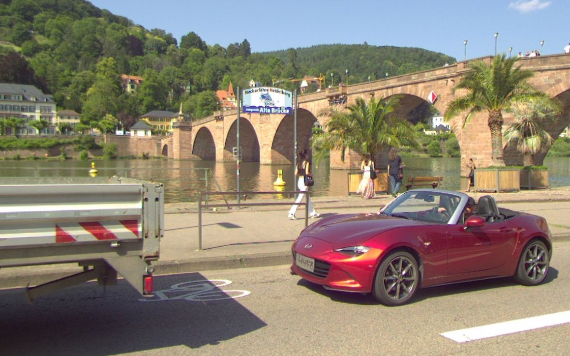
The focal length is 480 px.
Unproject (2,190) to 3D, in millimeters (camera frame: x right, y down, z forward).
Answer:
(-3128, 134, 5345)

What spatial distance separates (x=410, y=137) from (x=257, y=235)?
13.2 metres

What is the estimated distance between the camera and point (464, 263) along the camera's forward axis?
599 centimetres

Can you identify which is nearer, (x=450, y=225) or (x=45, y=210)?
(x=45, y=210)

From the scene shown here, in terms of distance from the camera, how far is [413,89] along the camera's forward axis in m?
62.3

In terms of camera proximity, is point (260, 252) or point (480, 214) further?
point (260, 252)

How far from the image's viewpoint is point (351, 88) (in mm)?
73924

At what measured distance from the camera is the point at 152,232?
3.74 metres

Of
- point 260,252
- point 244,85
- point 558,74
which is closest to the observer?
point 260,252

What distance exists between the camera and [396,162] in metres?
16.5

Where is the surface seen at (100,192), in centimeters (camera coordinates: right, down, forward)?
(-224, 16, 585)

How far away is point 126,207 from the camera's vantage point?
358cm

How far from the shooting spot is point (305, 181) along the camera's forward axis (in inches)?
450

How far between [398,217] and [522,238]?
1.72 meters

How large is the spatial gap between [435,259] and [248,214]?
673 centimetres

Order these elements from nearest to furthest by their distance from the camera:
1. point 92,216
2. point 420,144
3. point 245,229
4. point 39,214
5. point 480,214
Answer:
1. point 39,214
2. point 92,216
3. point 480,214
4. point 245,229
5. point 420,144

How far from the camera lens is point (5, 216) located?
10.6 feet

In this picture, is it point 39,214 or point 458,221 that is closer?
point 39,214

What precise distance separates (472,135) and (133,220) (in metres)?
54.6

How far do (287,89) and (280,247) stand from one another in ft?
22.2

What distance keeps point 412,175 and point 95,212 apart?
20.0m

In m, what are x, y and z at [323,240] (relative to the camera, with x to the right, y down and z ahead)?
(0.44, 0.69, 5.67)

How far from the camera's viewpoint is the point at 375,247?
5.32 m
